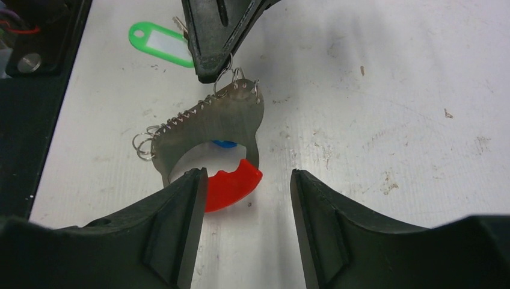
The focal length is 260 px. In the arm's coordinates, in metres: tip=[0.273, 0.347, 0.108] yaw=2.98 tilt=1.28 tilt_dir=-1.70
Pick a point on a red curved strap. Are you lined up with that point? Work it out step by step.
Red curved strap: at (233, 185)
Spot straight below the gripper: (253, 190)
Error right in the image ≈ -0.014 m
Error up in the image ≈ 0.005 m
Image right, in the arm's axes = (cos(yaw), sin(yaw)) = (cos(2.98), sin(2.98)) = (-0.987, 0.161)
Image up, in the arm's axes = (-sin(yaw), cos(yaw)) = (-0.161, -0.987)
Move = error right × image right + error up × image up = -0.014 × (-0.987, 0.161) + 0.005 × (-0.161, -0.987) = (0.013, -0.007) m
New position = tip + move = (0.273, 0.347) + (0.013, -0.007) = (0.286, 0.340) m
Length of the move = √(0.013² + (-0.007)²) = 0.015 m
Lined up (within 0.02 m)? 0.015 < 0.02, so yes
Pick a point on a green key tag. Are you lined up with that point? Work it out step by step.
Green key tag: at (158, 41)
Spot straight below the gripper: (253, 190)
Error right in the image ≈ -0.055 m
Error up in the image ≈ 0.083 m
Image right, in the arm's axes = (cos(yaw), sin(yaw)) = (cos(2.98), sin(2.98)) = (-0.987, 0.161)
Image up, in the arm's axes = (-sin(yaw), cos(yaw)) = (-0.161, -0.987)
Move = error right × image right + error up × image up = -0.055 × (-0.987, 0.161) + 0.083 × (-0.161, -0.987) = (0.041, -0.091) m
New position = tip + move = (0.273, 0.347) + (0.041, -0.091) = (0.314, 0.256) m
Length of the move = √(0.041² + (-0.091)²) = 0.100 m
Lined up (within 0.02 m)? 0.100 ≥ 0.02, so no
